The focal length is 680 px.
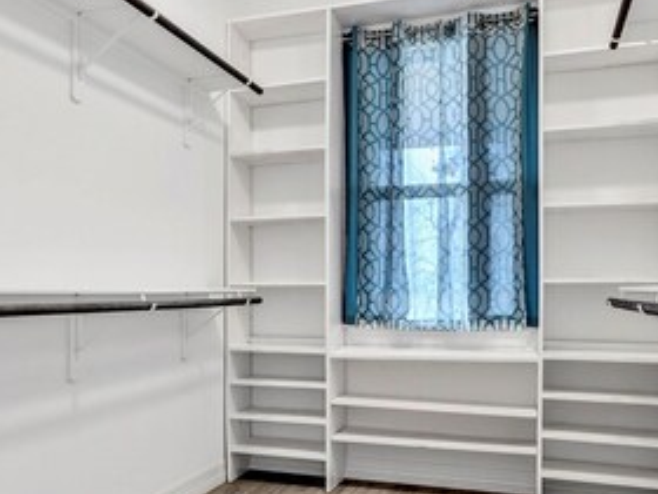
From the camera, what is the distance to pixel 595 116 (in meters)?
3.60

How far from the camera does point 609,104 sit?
358 cm

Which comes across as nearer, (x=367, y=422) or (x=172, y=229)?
(x=172, y=229)

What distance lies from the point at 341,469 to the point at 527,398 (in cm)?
107

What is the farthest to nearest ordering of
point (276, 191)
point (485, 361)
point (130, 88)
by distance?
point (276, 191)
point (485, 361)
point (130, 88)

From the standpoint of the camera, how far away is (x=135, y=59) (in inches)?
116

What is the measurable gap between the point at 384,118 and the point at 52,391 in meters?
2.31

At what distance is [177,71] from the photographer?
3235 millimetres

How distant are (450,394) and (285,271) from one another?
1.15 metres

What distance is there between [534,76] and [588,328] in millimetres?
1313

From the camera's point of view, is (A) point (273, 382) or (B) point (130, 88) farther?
(A) point (273, 382)

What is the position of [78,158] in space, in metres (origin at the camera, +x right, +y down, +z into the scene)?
(-0.95, -0.33, 2.55)

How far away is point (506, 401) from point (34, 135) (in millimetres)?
2650

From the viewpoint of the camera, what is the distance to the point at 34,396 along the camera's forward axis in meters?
2.26

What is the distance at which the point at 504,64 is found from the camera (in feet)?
12.0

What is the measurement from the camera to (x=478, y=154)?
367 cm

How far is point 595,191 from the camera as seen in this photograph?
3590 millimetres

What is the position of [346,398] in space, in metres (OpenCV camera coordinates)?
(0.09, 0.81, 3.62)

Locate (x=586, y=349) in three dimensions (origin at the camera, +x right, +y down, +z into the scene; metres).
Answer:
(1.28, 0.52, 3.50)

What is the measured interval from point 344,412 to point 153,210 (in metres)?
1.60

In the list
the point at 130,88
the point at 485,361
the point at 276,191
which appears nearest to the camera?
the point at 130,88

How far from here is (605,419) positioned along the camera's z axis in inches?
138

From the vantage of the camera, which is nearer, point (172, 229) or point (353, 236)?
point (172, 229)
